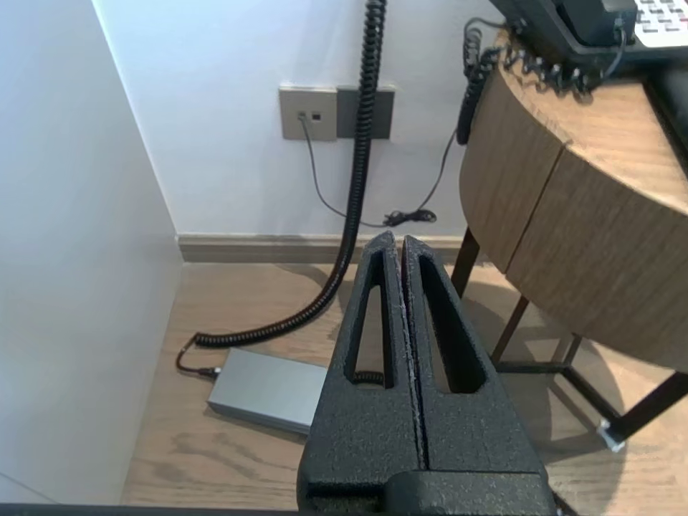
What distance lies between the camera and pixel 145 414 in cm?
79.3

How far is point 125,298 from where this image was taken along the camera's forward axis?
2.345ft

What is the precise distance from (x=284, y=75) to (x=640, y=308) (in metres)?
0.555

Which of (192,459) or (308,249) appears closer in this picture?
(192,459)

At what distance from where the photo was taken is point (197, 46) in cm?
64.8

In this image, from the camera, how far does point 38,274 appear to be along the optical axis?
49.7 cm

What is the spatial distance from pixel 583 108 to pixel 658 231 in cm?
11.8

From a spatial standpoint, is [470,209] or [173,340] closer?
[470,209]

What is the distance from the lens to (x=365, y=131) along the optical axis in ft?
2.281

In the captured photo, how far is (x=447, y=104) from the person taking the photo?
2.414 feet

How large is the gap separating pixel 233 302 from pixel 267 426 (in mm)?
287

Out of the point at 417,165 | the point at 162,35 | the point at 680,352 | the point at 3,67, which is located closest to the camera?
the point at 680,352

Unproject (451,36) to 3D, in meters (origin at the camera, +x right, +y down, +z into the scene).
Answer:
(0.149, -0.308, 0.647)

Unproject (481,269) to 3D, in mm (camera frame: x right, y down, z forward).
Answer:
(308, 25, 1036)

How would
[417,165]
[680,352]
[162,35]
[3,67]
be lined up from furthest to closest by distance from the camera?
[417,165], [162,35], [3,67], [680,352]

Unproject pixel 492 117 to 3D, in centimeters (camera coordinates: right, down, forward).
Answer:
(12.7, -12.1, 39.6)

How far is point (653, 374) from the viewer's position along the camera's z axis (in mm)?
887

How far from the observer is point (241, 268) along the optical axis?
1023mm

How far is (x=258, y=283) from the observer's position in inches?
39.15

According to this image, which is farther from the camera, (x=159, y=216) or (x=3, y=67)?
(x=159, y=216)

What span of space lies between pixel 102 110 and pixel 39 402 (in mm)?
372

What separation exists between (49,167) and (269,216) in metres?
0.453

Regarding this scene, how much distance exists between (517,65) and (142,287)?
0.659 metres
